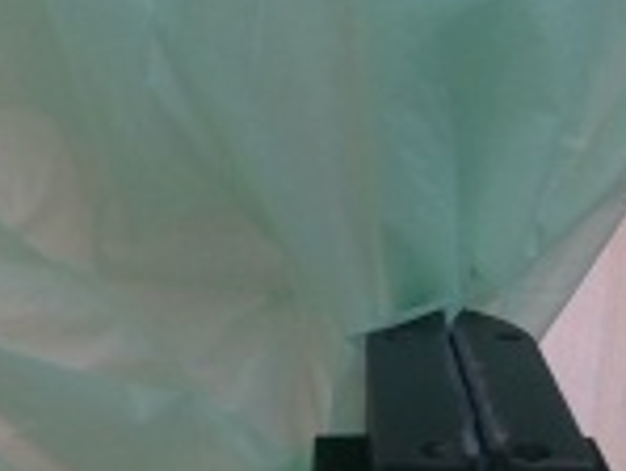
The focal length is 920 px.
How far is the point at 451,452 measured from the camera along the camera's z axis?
0.082m

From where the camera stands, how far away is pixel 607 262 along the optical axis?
242 millimetres

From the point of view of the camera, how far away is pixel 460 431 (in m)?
0.086

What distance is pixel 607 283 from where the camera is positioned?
0.238 meters

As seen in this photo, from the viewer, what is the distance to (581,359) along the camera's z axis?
0.743 feet

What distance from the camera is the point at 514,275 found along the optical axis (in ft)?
0.460

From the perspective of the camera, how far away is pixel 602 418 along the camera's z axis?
21.8cm

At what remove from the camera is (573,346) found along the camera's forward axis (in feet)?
0.749
